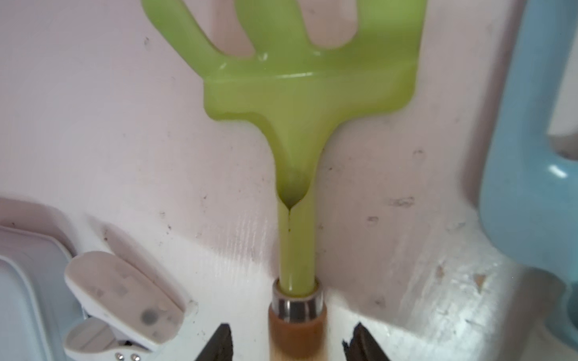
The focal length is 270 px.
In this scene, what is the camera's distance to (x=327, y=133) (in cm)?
8.7

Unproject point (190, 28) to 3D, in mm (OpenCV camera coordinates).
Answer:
(-28, -40, 77)

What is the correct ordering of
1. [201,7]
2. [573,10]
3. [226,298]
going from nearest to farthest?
[573,10], [201,7], [226,298]

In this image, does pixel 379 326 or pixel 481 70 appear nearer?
pixel 481 70

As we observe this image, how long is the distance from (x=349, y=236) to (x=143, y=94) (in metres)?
0.101

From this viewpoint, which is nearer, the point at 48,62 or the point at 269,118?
the point at 269,118

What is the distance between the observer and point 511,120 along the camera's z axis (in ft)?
0.236

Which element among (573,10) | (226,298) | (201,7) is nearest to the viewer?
(573,10)

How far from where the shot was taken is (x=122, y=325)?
116 mm

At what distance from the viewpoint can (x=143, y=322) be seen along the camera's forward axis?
12.1 cm

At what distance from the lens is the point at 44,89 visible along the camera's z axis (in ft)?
0.433

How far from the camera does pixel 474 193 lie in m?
0.083

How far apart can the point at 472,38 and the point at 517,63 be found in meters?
0.013

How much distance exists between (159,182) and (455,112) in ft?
0.387

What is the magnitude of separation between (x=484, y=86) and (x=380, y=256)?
0.059 metres

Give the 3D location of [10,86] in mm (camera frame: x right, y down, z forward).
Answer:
(-145, -45, 140)

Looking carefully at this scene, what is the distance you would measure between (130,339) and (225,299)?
0.048 metres

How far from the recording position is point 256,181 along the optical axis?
10.6 cm

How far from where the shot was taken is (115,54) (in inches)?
4.49

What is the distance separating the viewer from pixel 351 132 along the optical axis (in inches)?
3.57

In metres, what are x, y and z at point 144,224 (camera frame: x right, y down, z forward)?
(-0.071, 0.021, 0.131)

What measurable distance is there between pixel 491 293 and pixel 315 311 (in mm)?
59

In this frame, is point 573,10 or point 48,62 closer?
point 573,10
